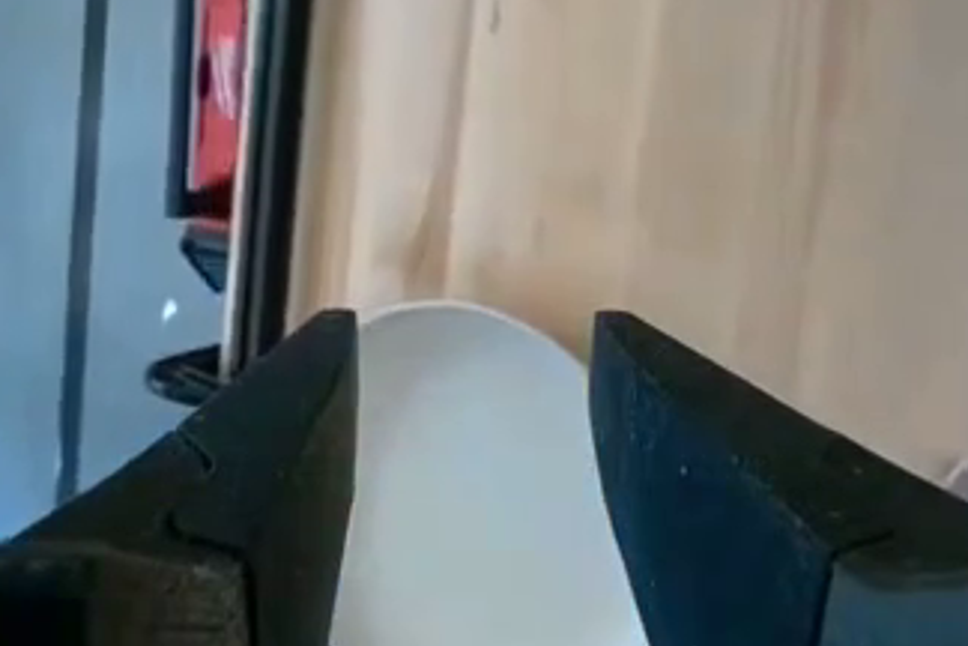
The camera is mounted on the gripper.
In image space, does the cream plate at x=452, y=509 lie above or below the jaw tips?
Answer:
Below.
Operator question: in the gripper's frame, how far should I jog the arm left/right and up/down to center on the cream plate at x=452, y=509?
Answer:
1.4 cm right and 23.9 cm down.
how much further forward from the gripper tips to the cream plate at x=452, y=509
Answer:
27.6 cm.
